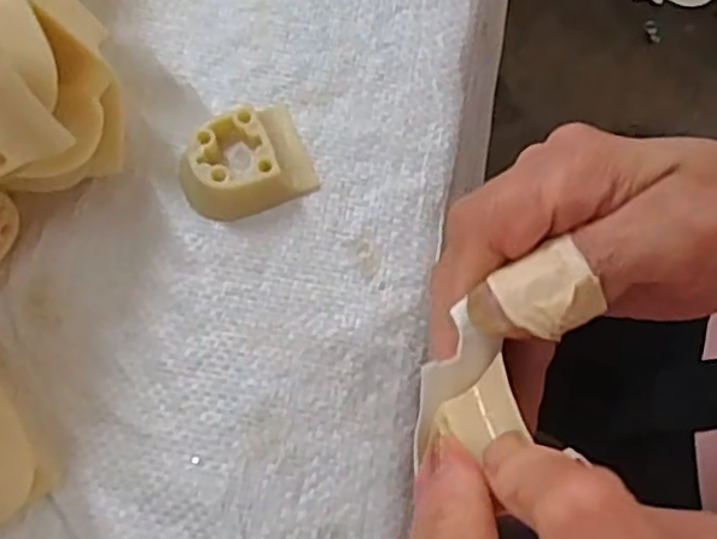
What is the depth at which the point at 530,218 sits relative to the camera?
0.605ft

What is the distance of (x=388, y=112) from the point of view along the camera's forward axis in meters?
0.295

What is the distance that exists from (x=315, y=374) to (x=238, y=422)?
30 mm

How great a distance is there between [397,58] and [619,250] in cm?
15.4

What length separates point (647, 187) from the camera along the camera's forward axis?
0.593 ft

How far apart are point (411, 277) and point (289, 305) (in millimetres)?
45

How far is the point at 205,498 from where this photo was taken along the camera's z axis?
0.256 m

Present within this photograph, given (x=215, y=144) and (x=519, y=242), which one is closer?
(x=519, y=242)

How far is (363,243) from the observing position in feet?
0.916

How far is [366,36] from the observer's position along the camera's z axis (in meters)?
0.305

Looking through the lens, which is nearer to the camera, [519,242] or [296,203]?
[519,242]

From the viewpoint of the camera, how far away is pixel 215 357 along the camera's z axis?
270mm

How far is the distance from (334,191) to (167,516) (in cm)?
12.6

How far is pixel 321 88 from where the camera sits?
299mm

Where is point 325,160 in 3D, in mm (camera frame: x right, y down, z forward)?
(-12, -42, 290)

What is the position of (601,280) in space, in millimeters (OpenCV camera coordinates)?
(60, 3, 181)

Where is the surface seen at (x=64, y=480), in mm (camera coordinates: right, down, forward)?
(-96, 69, 262)

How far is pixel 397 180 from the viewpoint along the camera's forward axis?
0.939 feet

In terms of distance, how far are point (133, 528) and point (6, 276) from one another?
0.101 meters

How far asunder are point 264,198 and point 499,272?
123 mm
